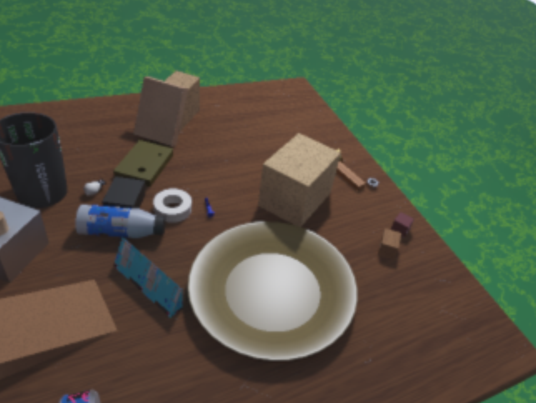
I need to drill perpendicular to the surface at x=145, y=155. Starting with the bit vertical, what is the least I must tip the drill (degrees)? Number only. 0
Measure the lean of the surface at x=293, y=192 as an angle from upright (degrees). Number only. 0
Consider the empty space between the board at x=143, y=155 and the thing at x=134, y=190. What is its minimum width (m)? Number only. 0.018
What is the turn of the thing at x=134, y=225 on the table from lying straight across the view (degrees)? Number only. 1
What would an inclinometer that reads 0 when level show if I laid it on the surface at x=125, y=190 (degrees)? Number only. 0
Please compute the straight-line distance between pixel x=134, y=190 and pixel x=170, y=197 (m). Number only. 0.058
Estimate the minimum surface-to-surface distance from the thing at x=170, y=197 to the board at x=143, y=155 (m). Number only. 0.038
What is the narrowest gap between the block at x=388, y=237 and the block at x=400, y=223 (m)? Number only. 0.023
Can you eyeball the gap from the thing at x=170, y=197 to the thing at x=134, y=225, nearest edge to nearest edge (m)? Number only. 0.014
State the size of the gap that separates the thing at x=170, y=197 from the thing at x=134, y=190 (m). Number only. 0.022
